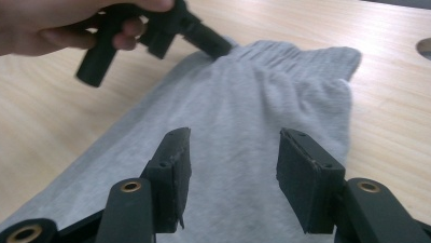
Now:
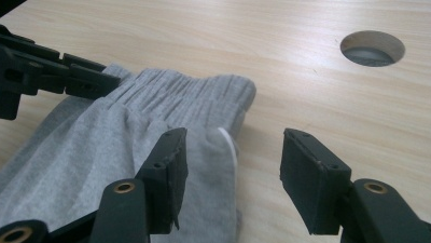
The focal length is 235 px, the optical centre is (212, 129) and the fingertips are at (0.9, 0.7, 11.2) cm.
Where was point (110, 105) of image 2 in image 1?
[238, 60]
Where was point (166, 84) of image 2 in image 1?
[283, 51]
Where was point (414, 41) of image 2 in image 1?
out of view
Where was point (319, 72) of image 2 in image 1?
[398, 64]
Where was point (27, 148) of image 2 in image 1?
[159, 88]
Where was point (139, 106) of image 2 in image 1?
[263, 63]
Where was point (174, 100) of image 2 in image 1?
[290, 63]
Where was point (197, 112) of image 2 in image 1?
[315, 70]
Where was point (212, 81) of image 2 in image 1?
[327, 50]
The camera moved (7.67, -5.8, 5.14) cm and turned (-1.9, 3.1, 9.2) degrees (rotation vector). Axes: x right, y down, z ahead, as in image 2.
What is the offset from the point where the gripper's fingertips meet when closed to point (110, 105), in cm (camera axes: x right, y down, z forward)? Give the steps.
In image 1: (238, 60)
Lens distortion: small
Without the rotation = (238, 60) rotated by (1.9, -3.1, -9.2) degrees = (213, 49)
Parallax in x = 213 − 110 = 103 px
Pixels from centre = 213 − 212 = 1 px
Depth = (focal length × move right − pixels from centre × move ahead) / parallax = (235 × 7.67 − 1 × 5.14) / 103 = (1802.45 − 5.14) / 103 = 1797.31 / 103 = 17.4 cm
Right of the camera = (x − centre x) × depth / focal length = (110 − 212) × 17.4 / 235 = -7.6 cm
Down from the camera = (y − centre y) × depth / focal length = (105 − 129) × 17.4 / 235 = -1.8 cm
Offset = (right, down, depth) − fingertips = (-7.6, -1.8, 17.4) − (0.9, 0.7, 11.2) = (-8.5, -2.5, 6.2) cm
Would closing now pinch that exact spot? no
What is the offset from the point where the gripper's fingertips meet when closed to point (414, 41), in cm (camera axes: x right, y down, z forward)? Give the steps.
In image 1: out of view, so can't triangulate
Estimated depth ≈ 20.5 cm
Right of the camera = (x − centre x) × depth / focal length = (414 − 212) × 20.5 / 235 = 17.6 cm
Down from the camera = (y − centre y) × depth / focal length = (41 − 129) × 20.5 / 235 = -7.7 cm
Offset = (right, down, depth) − fingertips = (17.6, -7.7, 20.5) − (0.9, 0.7, 11.2) = (16.7, -8.4, 9.3) cm
Would closing now pinch that exact spot? no
